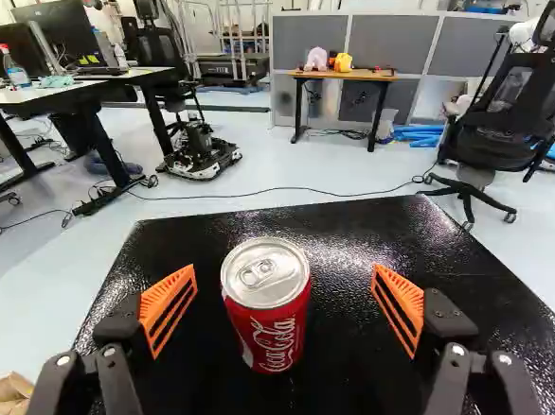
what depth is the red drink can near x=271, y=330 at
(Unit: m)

0.139

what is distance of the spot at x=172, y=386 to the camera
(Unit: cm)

17.1

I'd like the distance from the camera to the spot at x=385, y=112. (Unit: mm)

2618

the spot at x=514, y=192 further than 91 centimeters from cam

yes

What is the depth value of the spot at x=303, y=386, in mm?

168

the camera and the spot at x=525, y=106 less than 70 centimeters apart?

no

